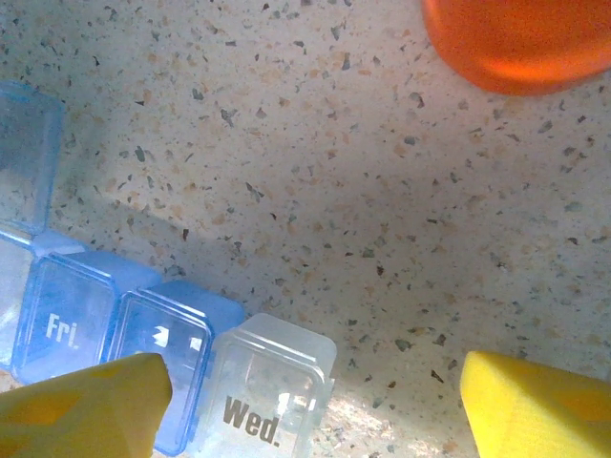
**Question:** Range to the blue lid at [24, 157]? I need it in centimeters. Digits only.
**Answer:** 12.9

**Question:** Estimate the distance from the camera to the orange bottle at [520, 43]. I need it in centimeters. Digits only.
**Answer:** 7.9

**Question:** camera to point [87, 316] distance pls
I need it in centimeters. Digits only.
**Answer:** 10.6

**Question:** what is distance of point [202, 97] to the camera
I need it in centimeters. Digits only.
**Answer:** 11.2

